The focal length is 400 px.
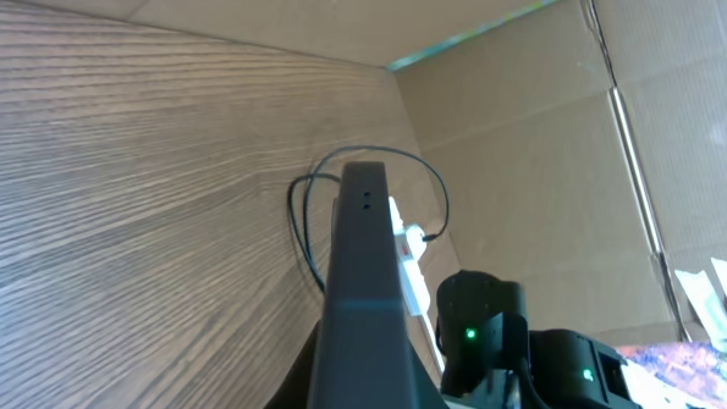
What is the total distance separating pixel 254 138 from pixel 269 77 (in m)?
0.104

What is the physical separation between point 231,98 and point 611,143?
0.798m

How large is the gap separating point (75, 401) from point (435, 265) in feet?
2.353

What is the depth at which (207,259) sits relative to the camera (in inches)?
13.49

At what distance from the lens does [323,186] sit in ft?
1.787

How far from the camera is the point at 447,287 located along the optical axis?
337 mm

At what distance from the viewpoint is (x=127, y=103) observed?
314 millimetres

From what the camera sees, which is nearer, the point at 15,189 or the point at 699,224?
the point at 15,189

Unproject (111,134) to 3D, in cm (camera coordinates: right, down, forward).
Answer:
(-18.9, -5.2, 29.6)

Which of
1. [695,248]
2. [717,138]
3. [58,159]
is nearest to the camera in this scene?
[58,159]

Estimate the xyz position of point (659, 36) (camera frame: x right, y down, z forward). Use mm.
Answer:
(586, -334, 772)

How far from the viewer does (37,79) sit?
0.853ft

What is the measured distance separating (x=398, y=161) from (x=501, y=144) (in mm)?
272

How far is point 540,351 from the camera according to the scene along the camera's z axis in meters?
0.345

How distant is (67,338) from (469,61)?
900 millimetres

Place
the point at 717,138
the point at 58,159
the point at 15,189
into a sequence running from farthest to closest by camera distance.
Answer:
the point at 717,138
the point at 58,159
the point at 15,189

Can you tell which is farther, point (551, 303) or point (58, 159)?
point (551, 303)

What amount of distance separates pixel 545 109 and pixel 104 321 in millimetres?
895

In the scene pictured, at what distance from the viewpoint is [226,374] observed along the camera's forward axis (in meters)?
0.328

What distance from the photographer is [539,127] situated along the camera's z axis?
892mm

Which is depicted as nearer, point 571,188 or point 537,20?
point 537,20

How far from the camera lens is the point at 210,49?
41.7cm

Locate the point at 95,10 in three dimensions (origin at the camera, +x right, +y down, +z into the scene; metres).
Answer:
(-0.208, -0.151, 0.305)
